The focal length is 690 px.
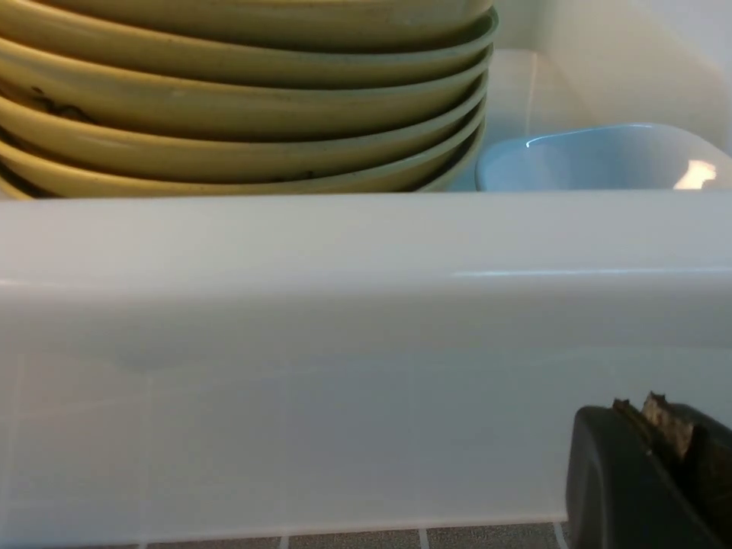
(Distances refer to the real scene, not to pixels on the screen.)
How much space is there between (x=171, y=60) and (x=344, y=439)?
0.377 feet

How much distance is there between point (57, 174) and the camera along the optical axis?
0.219m

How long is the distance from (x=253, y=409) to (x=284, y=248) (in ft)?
0.170

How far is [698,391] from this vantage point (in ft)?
0.560

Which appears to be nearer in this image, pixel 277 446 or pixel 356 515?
pixel 277 446

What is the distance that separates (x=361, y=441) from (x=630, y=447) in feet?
0.310

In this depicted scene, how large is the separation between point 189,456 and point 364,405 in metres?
0.053

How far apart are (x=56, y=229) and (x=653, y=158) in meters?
0.282

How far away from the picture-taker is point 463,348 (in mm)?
146

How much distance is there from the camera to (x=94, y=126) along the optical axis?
0.679 ft

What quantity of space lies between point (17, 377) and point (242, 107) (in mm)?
97

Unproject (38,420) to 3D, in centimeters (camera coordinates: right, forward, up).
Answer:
(-7.7, 16.4, -3.5)

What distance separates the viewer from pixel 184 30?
0.631 feet

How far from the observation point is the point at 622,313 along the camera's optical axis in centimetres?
13.6

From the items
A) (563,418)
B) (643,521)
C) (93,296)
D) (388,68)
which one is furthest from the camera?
(388,68)

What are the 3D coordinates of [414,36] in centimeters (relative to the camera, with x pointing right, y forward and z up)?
(1.5, 21.9, 7.5)

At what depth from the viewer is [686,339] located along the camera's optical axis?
0.145 meters

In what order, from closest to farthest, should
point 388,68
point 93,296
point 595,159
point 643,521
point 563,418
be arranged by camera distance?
point 643,521, point 93,296, point 563,418, point 388,68, point 595,159

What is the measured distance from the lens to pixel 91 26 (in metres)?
0.191

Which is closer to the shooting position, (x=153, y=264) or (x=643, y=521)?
(x=643, y=521)

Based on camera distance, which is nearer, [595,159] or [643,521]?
[643,521]

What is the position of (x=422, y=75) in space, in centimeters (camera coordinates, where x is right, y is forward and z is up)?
(1.8, 22.8, 6.6)

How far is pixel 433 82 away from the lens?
0.752 feet
